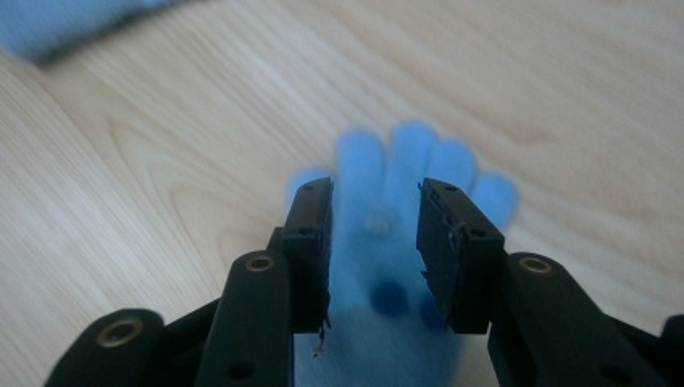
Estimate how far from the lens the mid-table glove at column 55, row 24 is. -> Relative to the camera, the mid-table glove at column 55, row 24 sits at a depth of 158 millimeters.
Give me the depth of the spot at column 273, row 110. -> From where the picture was taken, the spot at column 273, row 110 is about 161 millimeters away.
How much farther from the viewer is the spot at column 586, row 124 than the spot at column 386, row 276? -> The range offset of the spot at column 586, row 124 beyond the spot at column 386, row 276 is 41 millimeters.
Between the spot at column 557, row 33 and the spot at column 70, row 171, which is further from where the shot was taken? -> Checking the spot at column 70, row 171 against the spot at column 557, row 33, the farther from the camera turns out to be the spot at column 557, row 33.
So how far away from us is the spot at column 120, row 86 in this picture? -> In camera coordinates, the spot at column 120, row 86 has a depth of 165 millimeters.
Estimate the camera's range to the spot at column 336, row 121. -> Measured from the camera, the spot at column 336, row 121 is 159 millimeters away.
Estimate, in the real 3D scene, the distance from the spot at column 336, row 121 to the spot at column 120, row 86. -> The direct distance between the spot at column 336, row 121 and the spot at column 120, row 86 works out to 104 millimeters.
